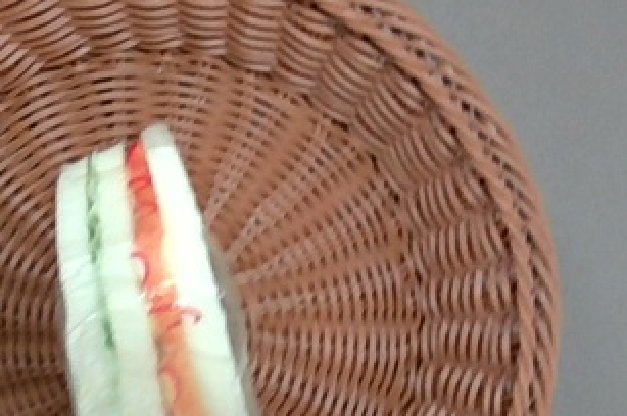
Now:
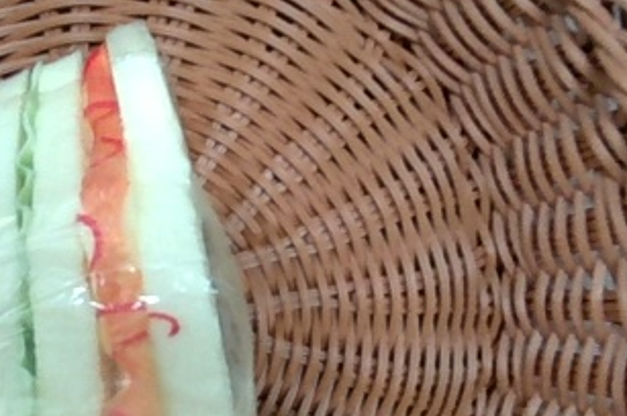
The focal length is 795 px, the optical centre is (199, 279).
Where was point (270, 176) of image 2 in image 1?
[254, 220]
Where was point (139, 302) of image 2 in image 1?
[175, 304]
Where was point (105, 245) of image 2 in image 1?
[151, 270]
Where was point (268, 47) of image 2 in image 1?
[248, 133]
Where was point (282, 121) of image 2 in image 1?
[260, 183]
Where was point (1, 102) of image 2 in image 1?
[72, 180]
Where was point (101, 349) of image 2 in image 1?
[154, 333]
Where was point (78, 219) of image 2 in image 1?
[132, 255]
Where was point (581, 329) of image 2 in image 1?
[470, 316]
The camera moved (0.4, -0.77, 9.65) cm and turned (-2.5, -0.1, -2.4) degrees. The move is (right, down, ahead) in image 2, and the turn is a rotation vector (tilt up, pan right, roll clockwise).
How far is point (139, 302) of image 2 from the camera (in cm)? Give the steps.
In image 1: (175, 304)
Lens distortion: small
Without the rotation = (175, 304) rotated by (2.5, 0.1, 2.4) degrees = (176, 268)
Shift in x = 176 - 139 = 37 px
Pixels from centre = 176 - 199 = -23 px
Depth = (focal length * move right - pixels from centre * move ahead) / shift = (795 * 0.4 - (-23) * 9.65) / 37 = (318 - (-221.95)) / 37 = 539.95 / 37 = 14.6 cm
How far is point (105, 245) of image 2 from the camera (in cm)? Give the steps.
In image 1: (151, 270)
Lens distortion: small
Without the rotation = (151, 270) rotated by (2.5, 0.1, 2.4) degrees = (153, 233)
Shift in x = 153 - 105 = 48 px
Pixels from centre = 153 - 199 = -46 px
Depth = (focal length * move right - pixels from centre * move ahead) / shift = (795 * 0.4 - (-46) * 9.65) / 48 = (318 - (-443.9)) / 48 = 761.9 / 48 = 15.9 cm
